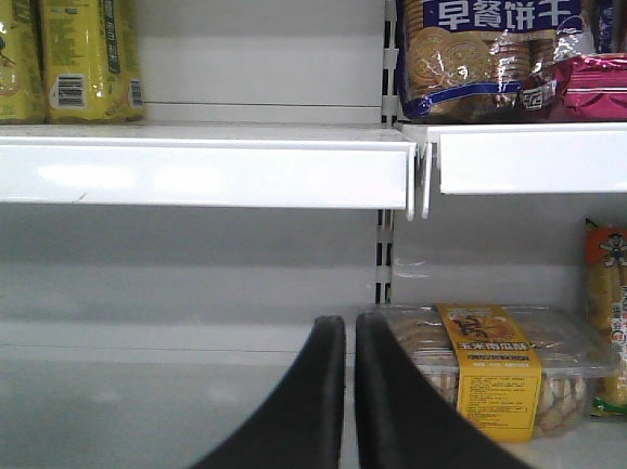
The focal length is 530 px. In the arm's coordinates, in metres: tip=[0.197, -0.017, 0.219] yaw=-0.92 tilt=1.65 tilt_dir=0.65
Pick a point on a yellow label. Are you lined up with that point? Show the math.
Yellow label: at (500, 378)
Spot straight below the gripper: below the picture
Gap right in the picture ≈ 0.143 m
Gap up in the picture ≈ 0.313 m
Picture right, in the arm's axes = (cos(yaw), sin(yaw)) = (cos(-0.92), sin(-0.92)) = (0.606, -0.796)
Picture up, in the arm's axes = (-sin(yaw), cos(yaw)) = (0.796, 0.606)
Move = gap right × picture right + gap up × picture up = 0.143 × (0.606, -0.796) + 0.313 × (0.796, 0.606) = (0.336, 0.076) m
Target = tip + move = (0.197, -0.017) + (0.336, 0.076) = (0.533, 0.059) m
Length of the move = √(0.336² + 0.076²) = 0.344 m
Lined up (within 0.02 m)? 0.344 ≥ 0.02, so no
